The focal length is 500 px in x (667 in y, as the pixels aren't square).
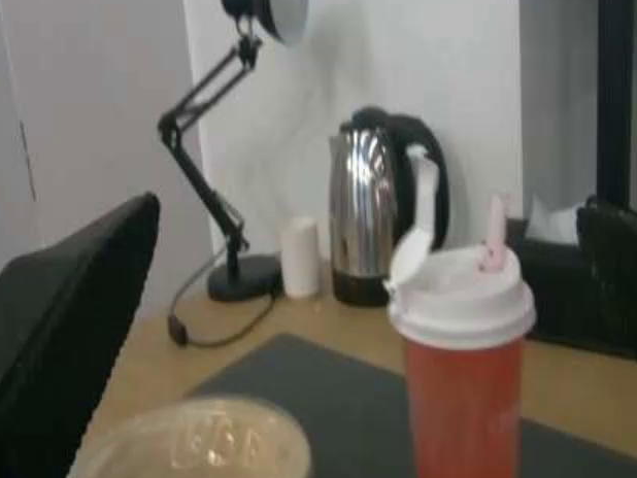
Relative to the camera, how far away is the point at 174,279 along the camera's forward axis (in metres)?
1.333

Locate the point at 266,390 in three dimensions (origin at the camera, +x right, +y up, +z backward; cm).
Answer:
(-6.6, -14.3, -63.7)

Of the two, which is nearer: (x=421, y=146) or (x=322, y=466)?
(x=322, y=466)

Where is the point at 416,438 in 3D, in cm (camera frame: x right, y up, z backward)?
(6.5, -9.8, -33.3)

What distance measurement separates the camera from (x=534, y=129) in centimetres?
74.9

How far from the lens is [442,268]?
0.333 metres

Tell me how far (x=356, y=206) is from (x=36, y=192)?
79.9 centimetres

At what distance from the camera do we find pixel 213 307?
903 mm

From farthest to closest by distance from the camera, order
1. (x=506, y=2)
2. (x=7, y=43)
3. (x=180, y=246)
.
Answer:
(x=180, y=246) > (x=7, y=43) > (x=506, y=2)

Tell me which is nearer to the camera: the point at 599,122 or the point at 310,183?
the point at 599,122

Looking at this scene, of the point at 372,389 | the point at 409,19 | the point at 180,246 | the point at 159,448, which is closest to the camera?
the point at 159,448

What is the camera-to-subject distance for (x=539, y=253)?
0.644m

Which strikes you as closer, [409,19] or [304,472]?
[304,472]

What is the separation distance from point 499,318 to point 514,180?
1.732ft

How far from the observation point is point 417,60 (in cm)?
82.7

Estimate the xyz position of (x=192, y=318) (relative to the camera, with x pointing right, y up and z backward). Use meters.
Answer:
(-0.218, -0.102, -0.869)

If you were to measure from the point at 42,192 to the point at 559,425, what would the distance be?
1123 millimetres

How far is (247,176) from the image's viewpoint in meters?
1.206

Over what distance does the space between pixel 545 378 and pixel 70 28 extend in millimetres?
1107

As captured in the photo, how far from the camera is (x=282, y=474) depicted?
417mm

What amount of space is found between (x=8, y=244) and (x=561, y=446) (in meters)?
1.161

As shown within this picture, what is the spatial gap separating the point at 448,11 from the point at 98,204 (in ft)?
2.918

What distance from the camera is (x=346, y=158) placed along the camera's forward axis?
795 mm
